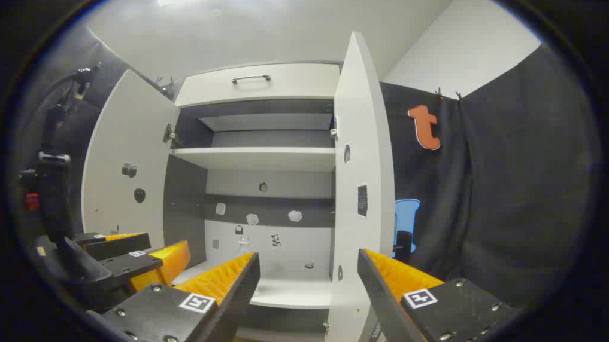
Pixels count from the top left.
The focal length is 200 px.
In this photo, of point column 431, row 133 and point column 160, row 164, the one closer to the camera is point column 160, row 164.
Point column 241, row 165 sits 24.3 inches from the camera.
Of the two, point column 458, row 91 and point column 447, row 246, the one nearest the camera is point column 447, row 246.
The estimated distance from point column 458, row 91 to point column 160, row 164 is 54.7 inches.
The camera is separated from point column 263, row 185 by 28.0 inches.
